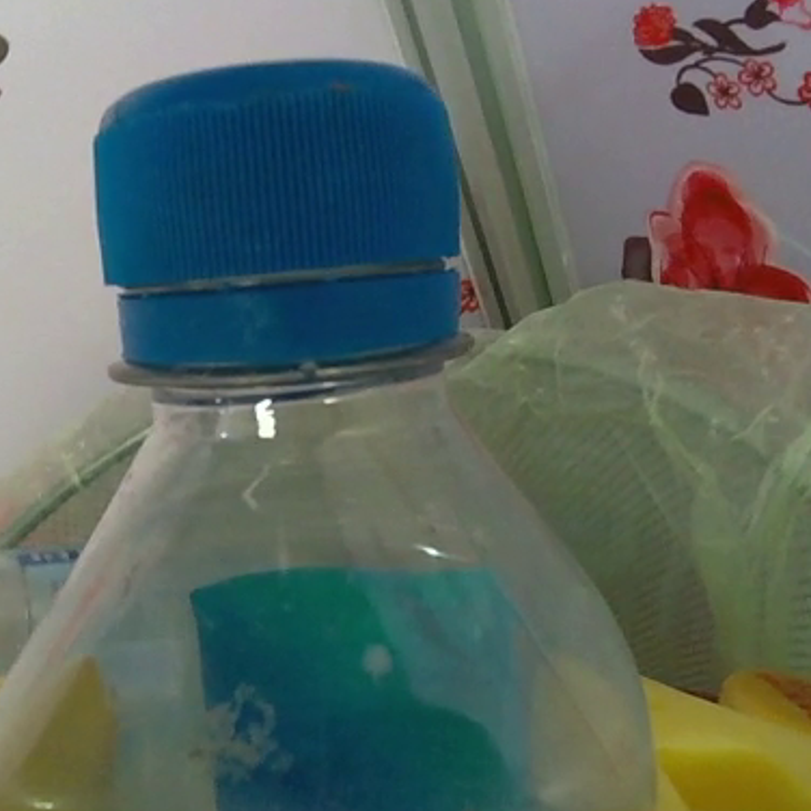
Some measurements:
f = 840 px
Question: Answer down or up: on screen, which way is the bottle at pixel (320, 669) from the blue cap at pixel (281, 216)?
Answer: Down

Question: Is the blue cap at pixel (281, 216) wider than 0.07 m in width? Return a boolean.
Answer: False

